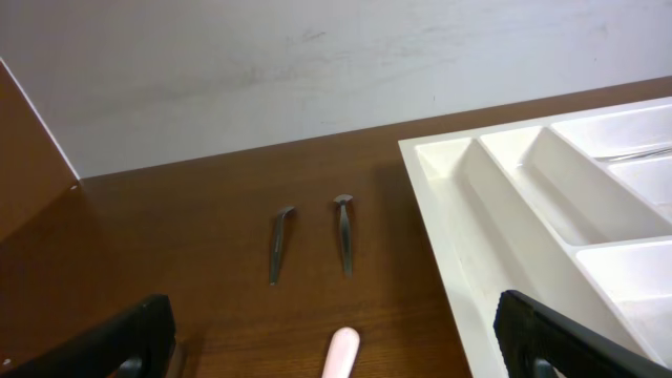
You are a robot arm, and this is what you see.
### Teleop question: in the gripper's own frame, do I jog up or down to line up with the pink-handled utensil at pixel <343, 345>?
down

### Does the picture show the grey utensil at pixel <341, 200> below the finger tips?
no

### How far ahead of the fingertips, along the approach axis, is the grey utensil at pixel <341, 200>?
31.1 centimeters

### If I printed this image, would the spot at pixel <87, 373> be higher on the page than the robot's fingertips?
no

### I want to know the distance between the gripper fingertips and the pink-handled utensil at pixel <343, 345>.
18.2 centimeters

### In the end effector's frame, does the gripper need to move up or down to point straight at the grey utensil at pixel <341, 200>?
down

